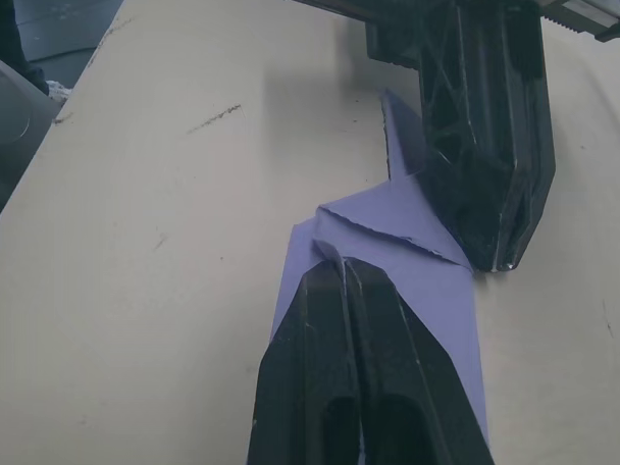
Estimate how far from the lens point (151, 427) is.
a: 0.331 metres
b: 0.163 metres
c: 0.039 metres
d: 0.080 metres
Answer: d
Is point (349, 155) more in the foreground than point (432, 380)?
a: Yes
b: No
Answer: b
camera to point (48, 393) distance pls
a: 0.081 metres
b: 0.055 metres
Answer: a
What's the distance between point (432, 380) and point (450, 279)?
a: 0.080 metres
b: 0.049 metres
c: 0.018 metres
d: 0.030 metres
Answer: b
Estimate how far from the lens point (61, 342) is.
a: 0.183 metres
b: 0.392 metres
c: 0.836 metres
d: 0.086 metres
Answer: d
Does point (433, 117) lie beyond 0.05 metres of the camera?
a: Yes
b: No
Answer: a
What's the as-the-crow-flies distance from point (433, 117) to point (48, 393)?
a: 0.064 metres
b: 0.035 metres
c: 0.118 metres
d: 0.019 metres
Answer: c
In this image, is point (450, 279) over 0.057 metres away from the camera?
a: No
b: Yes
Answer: b
